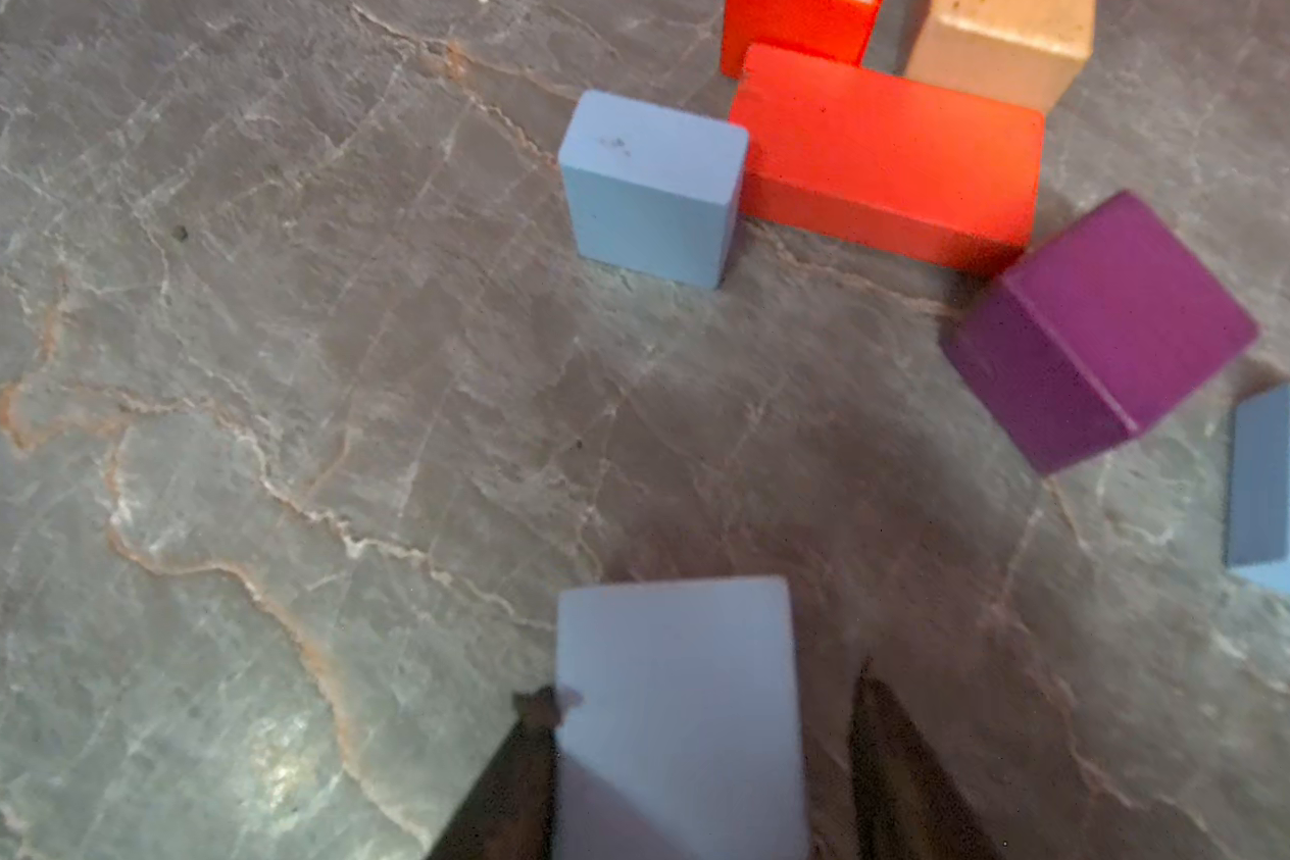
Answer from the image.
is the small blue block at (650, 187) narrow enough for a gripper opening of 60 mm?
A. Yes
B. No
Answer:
A. Yes
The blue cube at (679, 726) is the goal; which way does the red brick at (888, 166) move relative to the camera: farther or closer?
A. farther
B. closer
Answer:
B. closer
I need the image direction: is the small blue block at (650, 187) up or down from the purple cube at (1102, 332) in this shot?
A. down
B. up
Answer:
B. up
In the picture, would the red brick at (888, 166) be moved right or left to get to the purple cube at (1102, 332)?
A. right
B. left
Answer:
A. right
